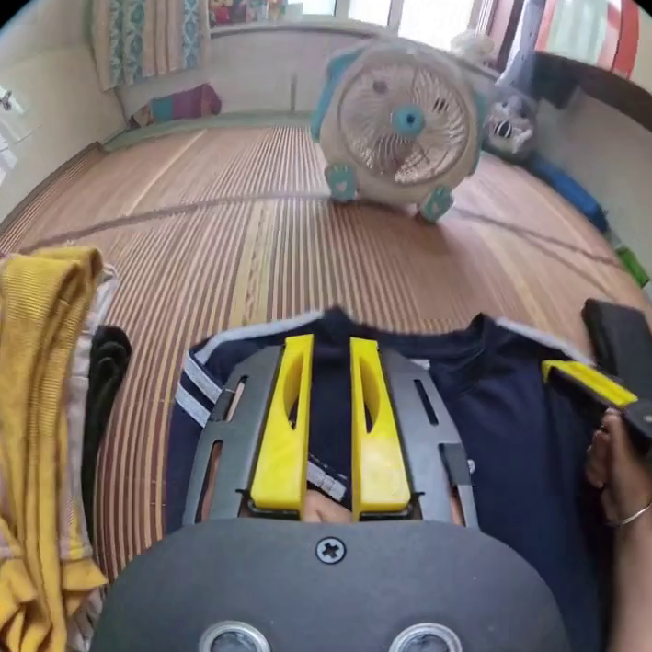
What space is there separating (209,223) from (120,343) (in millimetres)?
226

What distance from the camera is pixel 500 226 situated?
1.489 ft

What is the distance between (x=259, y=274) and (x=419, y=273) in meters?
0.203

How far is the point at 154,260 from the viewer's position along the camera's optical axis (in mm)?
306

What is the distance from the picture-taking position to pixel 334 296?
0.933ft

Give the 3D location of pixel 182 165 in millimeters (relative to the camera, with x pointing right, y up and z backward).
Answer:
(-354, 403, -521)

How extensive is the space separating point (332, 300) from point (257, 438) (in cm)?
21.9

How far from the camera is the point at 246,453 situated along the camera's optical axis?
0.221 ft

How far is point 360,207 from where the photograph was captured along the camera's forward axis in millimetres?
410

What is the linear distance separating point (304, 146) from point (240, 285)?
0.545 metres

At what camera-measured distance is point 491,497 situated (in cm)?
16.7

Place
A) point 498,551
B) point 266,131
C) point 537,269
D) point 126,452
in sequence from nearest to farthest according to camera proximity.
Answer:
point 498,551
point 126,452
point 537,269
point 266,131

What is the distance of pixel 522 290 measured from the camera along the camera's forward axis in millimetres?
338

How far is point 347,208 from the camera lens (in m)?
0.404

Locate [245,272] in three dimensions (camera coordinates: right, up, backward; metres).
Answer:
(-0.094, 0.063, -0.292)

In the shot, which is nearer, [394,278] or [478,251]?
[394,278]

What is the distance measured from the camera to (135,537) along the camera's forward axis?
12.6 centimetres

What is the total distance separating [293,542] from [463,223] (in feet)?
1.726

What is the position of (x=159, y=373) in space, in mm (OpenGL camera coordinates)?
(-156, -41, -210)

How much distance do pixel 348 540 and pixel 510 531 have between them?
24.0 centimetres

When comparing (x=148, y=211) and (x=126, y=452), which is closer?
(x=126, y=452)

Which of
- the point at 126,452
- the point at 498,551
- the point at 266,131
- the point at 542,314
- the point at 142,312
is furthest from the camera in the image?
the point at 266,131

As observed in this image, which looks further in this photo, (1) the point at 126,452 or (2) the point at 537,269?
(2) the point at 537,269
